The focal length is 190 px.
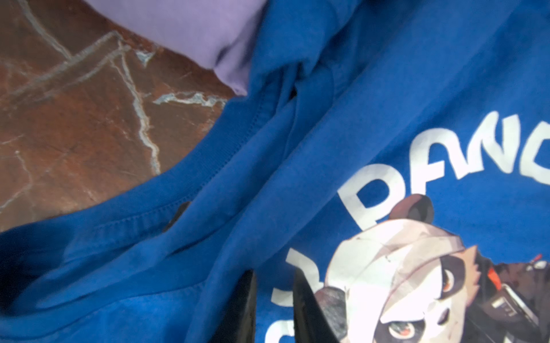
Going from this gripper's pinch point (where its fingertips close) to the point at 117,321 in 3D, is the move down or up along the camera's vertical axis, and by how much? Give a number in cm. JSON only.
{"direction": "down", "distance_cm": 1.9}

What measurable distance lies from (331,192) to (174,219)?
73mm

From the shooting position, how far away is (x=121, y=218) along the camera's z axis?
0.09m

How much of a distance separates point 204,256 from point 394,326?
10.0 centimetres

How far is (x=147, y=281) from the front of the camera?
0.305 feet

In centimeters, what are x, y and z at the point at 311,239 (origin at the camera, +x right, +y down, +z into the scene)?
(1.8, 3.1, 9.3)

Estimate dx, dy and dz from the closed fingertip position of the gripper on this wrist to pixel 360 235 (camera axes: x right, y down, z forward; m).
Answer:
(0.043, -0.021, 0.000)

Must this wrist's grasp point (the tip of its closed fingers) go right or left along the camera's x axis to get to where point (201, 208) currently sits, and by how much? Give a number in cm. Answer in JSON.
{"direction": "left", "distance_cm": 3.2}

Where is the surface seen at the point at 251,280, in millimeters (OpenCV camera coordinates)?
(-10, 45, 84)

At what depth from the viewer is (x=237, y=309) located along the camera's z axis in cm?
6.8

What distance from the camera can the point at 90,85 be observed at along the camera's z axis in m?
0.09

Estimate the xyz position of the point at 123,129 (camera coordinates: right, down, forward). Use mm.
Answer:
(-72, -18, 92)

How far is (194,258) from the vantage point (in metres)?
0.09

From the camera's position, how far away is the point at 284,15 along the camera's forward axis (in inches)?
2.35

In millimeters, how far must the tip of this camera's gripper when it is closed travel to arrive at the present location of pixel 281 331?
25

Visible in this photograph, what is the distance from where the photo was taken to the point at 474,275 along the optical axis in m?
0.10

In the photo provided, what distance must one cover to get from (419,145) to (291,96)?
6.4 cm

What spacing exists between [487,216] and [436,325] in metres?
0.06

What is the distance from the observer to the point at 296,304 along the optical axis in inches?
3.01

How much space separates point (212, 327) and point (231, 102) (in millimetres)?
96

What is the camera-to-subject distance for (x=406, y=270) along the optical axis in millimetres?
95

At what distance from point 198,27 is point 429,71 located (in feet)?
0.27
